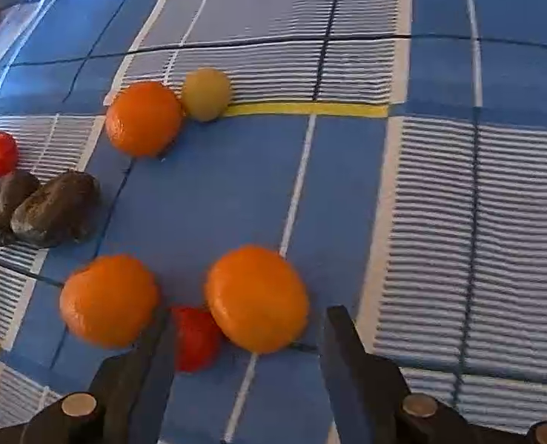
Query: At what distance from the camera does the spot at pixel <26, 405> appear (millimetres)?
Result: 186 millimetres.
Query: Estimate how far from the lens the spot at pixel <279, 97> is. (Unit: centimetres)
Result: 22.2 centimetres.
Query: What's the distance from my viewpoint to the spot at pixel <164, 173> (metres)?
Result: 0.224 metres.
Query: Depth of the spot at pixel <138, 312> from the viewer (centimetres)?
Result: 16.9 centimetres.
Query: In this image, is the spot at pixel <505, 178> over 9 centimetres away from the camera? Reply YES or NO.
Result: YES.
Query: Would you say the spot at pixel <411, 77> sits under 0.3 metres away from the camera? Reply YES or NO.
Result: YES.
